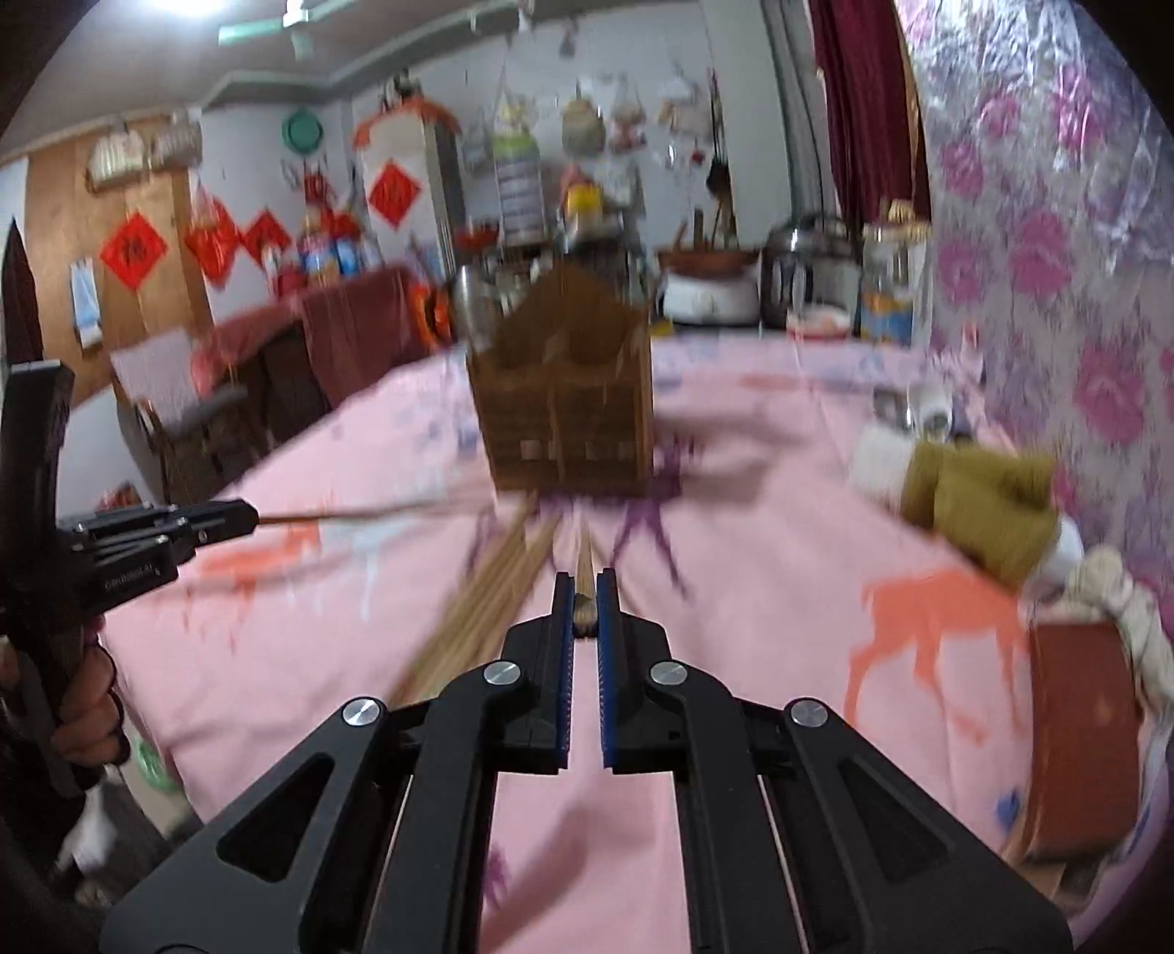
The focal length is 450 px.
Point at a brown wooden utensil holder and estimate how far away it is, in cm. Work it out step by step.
Location: (564, 419)
Endpoints: (556, 263), (563, 493)
Size in pixels = √((563 - 556)² + (493 - 263)²) = 230 px
Real size ≈ 20.2 cm
Depth = focal length × real size / size in pixels = 450 × 20.2 / 230 = 39.5 cm
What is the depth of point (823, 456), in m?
0.396
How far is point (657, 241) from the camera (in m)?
2.297
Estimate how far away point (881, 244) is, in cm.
62.0
